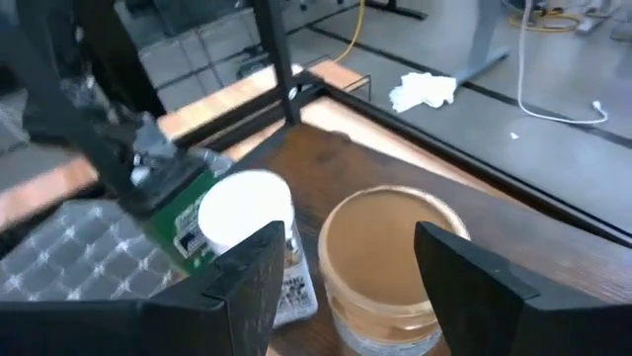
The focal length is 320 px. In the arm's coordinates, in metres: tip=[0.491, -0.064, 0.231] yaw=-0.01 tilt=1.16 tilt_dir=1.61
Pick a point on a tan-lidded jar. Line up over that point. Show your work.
Tan-lidded jar: pixel (385, 319)
Going straight down, the gripper lands at: (354, 264)
Error right in the image ~ 0.009 m
Error up in the image ~ -0.019 m
Image right, in the arm's axes = (cos(yaw), sin(yaw)) = (cos(-0.01), sin(-0.01)) = (1.000, -0.010)
Image up, in the arm's axes = (-sin(yaw), cos(yaw)) = (0.010, 1.000)
Move = error right * image right + error up * image up = 0.009 * (1.000, -0.010) + (-0.019) * (0.010, 1.000) = (0.009, -0.019) m
Goal = tip + move = (0.491, -0.064) + (0.009, -0.019) = (0.500, -0.083) m
Distance to move = sqrt(0.009**2 + (-0.019)**2) = 0.021 m
Lined up before the move (within 0.02 m)? 0.021 >= 0.02, so no
